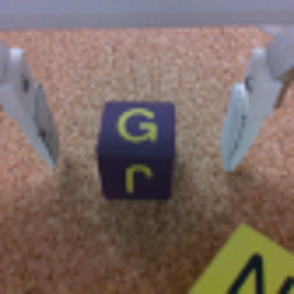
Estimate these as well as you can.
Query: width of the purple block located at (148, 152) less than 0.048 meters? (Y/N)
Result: Y
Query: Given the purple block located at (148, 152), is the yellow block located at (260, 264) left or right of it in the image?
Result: Right
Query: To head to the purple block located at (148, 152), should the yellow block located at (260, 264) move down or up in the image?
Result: Up
